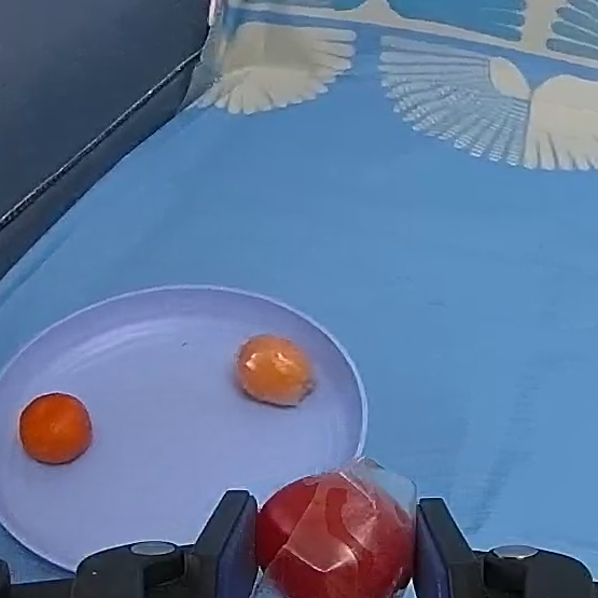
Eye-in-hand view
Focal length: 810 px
i wonder if the tangerine located at (274, 369) is wider than 88 mm Nope
Check which of the orange fruit located at (58, 422) and the plastic-wrapped red fruit located at (333, 539) is farther from the camera. The orange fruit
